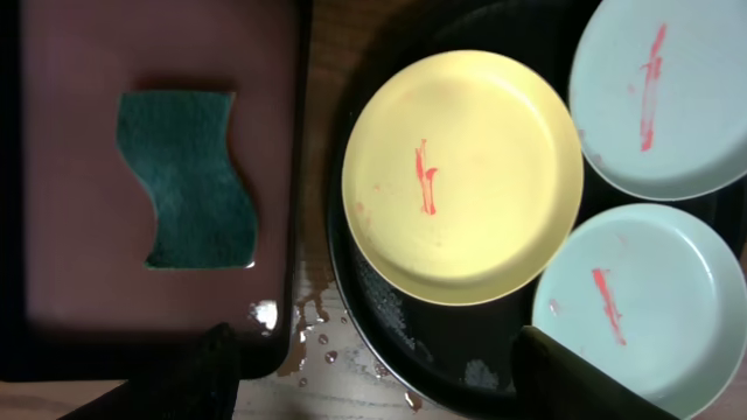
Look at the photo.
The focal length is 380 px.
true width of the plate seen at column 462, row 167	18.6 centimetres
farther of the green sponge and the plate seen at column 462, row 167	The plate
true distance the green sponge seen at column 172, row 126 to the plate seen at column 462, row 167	20.3 centimetres
